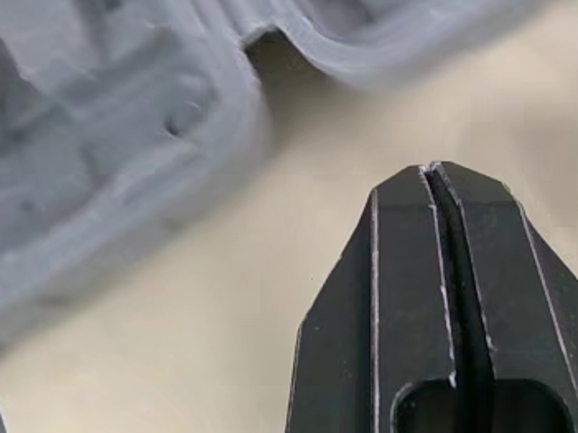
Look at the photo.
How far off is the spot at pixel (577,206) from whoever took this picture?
106 mm
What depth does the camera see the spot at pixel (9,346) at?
126 mm
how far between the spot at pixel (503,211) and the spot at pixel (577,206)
39 mm
